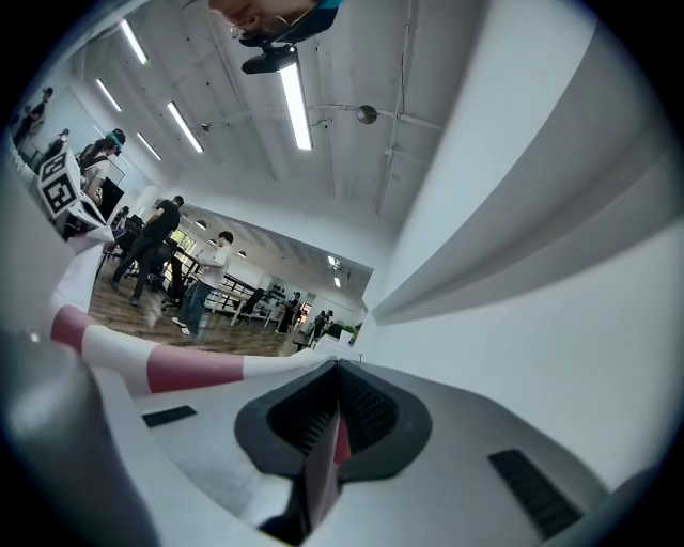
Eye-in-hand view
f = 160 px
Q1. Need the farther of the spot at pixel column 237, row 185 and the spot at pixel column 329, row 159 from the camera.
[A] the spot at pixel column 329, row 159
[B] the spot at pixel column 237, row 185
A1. [B]

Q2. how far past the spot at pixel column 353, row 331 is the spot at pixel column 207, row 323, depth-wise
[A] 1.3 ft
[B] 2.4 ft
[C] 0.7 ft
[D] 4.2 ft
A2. [D]

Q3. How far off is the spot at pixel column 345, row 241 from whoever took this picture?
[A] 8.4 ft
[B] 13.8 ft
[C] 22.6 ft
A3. [A]

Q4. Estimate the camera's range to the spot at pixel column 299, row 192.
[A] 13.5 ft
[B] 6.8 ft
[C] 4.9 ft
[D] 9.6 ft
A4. [D]

